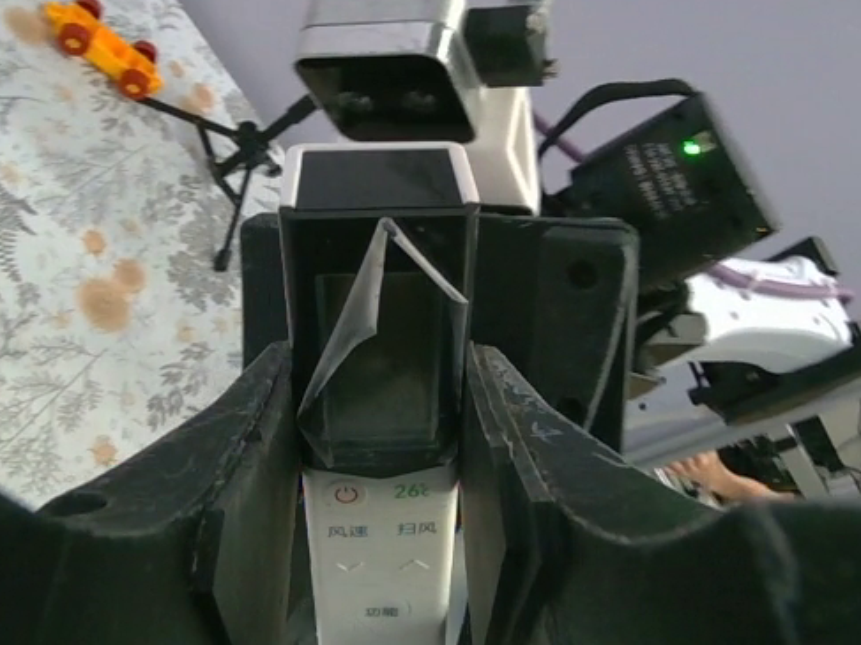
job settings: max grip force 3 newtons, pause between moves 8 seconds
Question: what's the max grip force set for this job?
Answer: the max grip force is 3 newtons.

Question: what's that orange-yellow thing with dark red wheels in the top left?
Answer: it's a little toy car.

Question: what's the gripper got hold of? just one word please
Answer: remote

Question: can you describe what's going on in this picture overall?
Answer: a dark gripper is holding an object upright between its two fingers, close to the camera. on the left there's a pale surface with a leafy pattern, with a toy and a small black tripod on it. robotic equipment with cables fills the right side, and part of a person's arm or hand shows in the background.

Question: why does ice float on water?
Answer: ice floats because water expands as it freezes, making ice less dense than liquid water.

